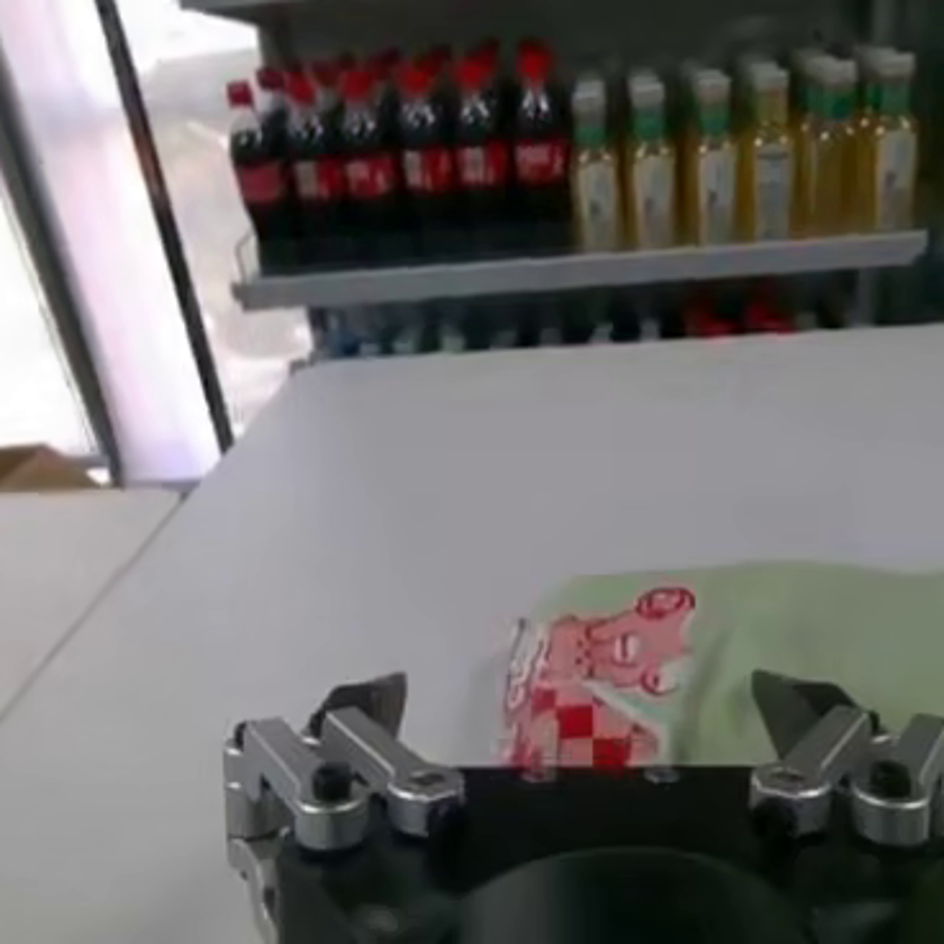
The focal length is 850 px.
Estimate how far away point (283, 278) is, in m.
1.120
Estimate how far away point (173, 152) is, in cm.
165.9
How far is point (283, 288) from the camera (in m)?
1.124
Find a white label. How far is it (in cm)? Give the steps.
Position in the image: (716, 162)
Opposite edges: (716, 150), (716, 242)
Size in the image = 242 - 150 = 92 px
Actual size ≈ 11.0 cm
Distance = focal length * actual size / size in the image = 850 * 11.0 / 92 = 101.6 cm
